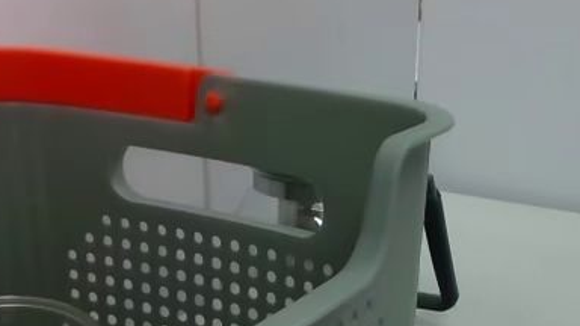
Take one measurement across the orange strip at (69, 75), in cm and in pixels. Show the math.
Actual span ≈ 2.4 cm
Edge pixels: (68, 107), (71, 52)
Apparent span = √((71 − 68)² + (107 − 52)²) = 55 px
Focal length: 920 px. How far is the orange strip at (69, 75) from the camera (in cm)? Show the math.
Distance from the camera = focal length × actual span ÷ apparent span = 920 × 2.4 ÷ 55 = 40.1 cm
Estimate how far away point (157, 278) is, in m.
0.44
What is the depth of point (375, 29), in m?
0.84
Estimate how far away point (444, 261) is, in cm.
60.0
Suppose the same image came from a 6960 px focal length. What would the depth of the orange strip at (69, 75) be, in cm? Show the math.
Distance from the camera = focal length × actual span ÷ apparent span = 6960 × 2.4 ÷ 55 = 303.7 cm
